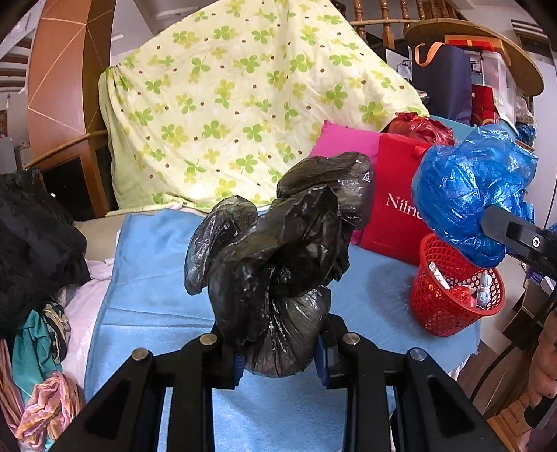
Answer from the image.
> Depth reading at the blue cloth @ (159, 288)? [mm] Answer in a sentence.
The blue cloth @ (159, 288) has a depth from the camera of 510 mm.
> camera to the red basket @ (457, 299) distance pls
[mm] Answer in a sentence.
Relative to the camera, the red basket @ (457, 299) sits at a depth of 276 mm.
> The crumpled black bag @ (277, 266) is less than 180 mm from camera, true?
yes
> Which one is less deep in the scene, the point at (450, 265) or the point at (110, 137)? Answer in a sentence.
Of the point at (450, 265) and the point at (110, 137), the camera is closer to the point at (450, 265).
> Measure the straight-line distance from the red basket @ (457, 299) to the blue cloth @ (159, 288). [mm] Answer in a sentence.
The real-world distance between the red basket @ (457, 299) and the blue cloth @ (159, 288) is approximately 655 mm.
